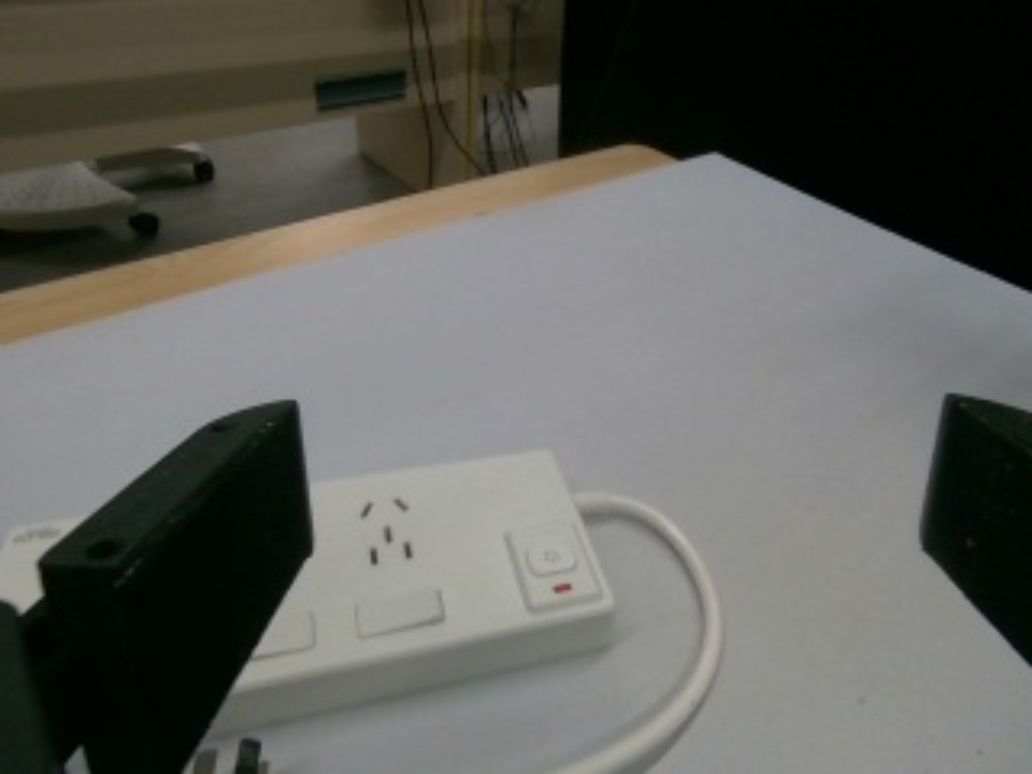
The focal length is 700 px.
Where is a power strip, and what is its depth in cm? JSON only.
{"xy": [449, 588], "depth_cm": 25.4}
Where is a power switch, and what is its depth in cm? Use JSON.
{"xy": [549, 556], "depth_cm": 26.6}
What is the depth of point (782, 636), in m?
0.28
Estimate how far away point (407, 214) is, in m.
0.57
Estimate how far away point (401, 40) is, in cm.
145.1
